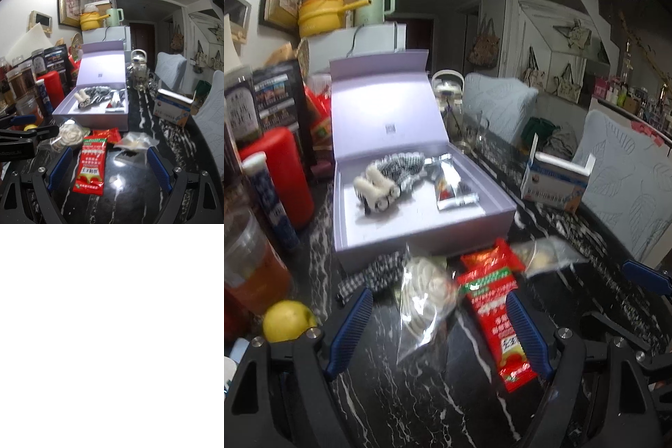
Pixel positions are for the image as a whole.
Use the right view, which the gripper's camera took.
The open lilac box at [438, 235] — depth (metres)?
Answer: roughly 0.230 m
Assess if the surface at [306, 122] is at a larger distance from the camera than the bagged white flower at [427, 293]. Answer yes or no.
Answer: yes
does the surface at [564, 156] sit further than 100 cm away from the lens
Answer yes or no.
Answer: yes
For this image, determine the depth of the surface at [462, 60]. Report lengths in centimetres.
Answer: roughly 245.5 cm
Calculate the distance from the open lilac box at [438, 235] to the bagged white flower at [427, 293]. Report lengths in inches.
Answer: roughly 2.8 in
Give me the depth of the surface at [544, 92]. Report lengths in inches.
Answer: roughly 72.1 in
